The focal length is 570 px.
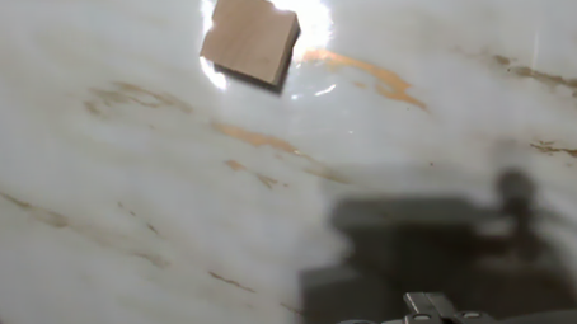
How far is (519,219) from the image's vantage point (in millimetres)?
419

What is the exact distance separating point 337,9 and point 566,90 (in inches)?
6.94

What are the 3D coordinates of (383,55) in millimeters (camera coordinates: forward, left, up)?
(411, -68, 77)

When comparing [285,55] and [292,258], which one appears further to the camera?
[292,258]

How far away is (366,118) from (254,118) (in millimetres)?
81

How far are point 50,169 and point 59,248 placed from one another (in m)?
0.058

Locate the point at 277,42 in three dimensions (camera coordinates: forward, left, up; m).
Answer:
(0.367, 0.007, 0.075)

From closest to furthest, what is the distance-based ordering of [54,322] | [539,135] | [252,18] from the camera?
[252,18] < [539,135] < [54,322]

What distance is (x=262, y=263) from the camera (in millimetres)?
430

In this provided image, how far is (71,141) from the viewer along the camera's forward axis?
0.427 metres

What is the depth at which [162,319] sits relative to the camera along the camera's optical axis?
0.437 metres

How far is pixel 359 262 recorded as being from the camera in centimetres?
42.7

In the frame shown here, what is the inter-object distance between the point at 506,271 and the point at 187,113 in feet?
0.869

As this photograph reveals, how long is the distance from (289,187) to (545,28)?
0.217 metres

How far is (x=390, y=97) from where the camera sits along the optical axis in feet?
1.359

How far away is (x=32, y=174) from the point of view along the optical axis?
1.412 feet

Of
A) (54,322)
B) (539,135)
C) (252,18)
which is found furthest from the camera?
(54,322)

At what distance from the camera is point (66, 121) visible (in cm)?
42.5

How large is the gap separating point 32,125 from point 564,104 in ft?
1.261

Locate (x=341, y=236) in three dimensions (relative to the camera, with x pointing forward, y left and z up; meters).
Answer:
(0.426, -0.039, -0.056)

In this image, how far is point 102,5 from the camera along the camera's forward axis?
41.6 centimetres
